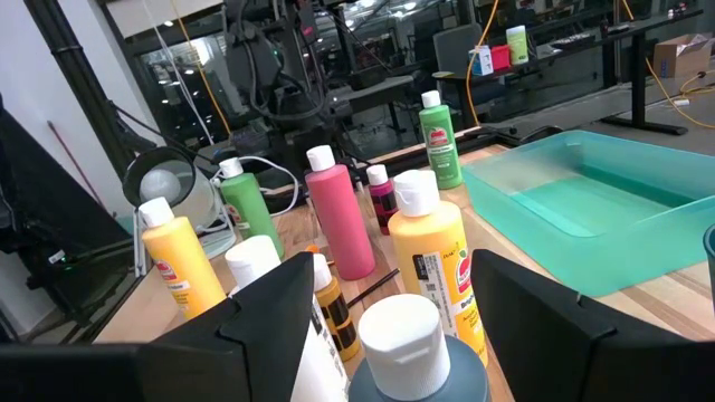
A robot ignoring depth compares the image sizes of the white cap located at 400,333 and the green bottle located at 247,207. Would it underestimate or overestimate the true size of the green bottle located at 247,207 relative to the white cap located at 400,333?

Underestimate

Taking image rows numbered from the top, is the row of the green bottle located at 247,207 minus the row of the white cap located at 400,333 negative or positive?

Negative

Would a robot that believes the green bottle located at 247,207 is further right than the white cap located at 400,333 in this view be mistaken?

Yes

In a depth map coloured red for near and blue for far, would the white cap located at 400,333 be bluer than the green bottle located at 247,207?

No

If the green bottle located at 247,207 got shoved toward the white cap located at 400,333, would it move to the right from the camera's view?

Yes

